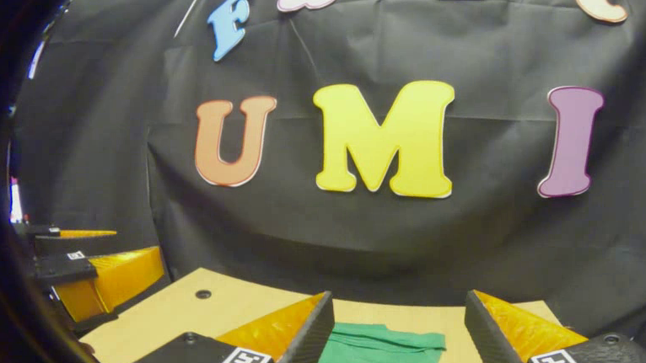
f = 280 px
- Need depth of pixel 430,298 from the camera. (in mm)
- approx. 650 millimeters
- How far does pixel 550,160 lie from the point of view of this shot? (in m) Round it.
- approx. 0.45 meters
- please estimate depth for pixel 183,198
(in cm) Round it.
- approx. 96 centimeters
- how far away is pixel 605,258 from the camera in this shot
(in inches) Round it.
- approx. 15 inches
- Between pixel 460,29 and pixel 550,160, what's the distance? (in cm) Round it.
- approx. 44 centimeters
